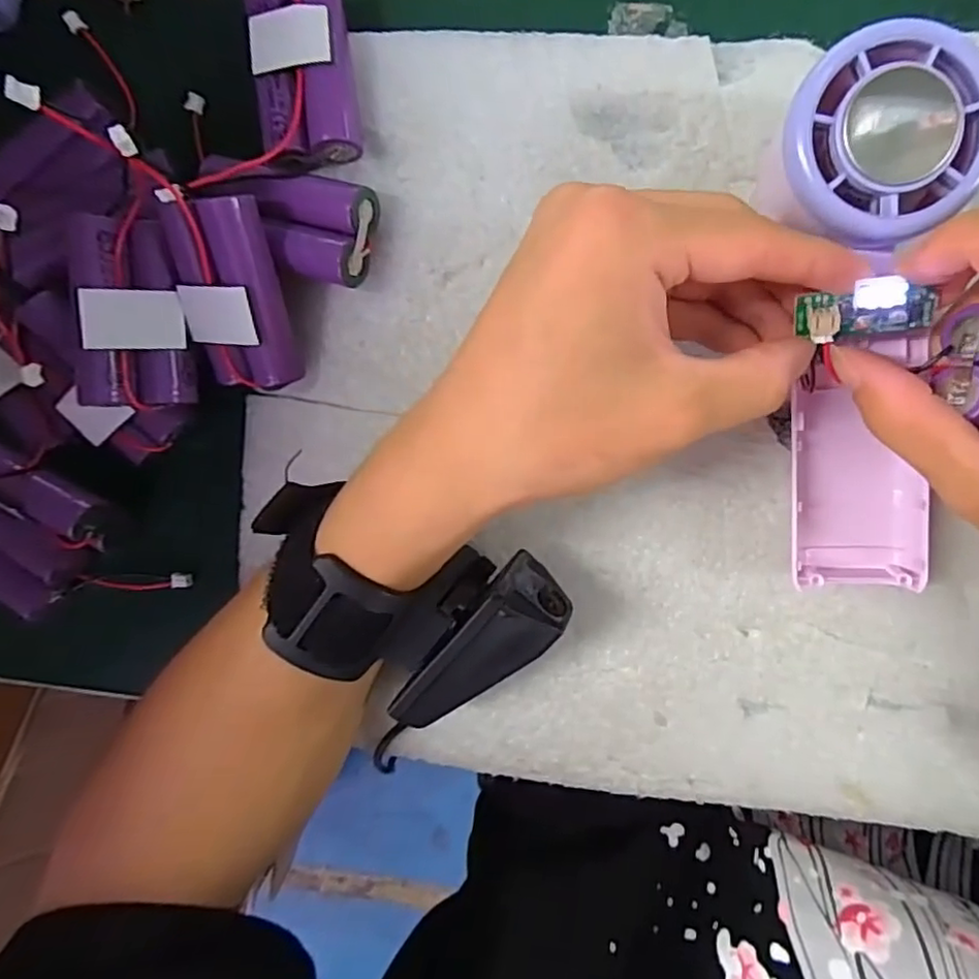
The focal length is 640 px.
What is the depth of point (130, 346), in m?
0.217
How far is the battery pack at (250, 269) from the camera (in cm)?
23.2
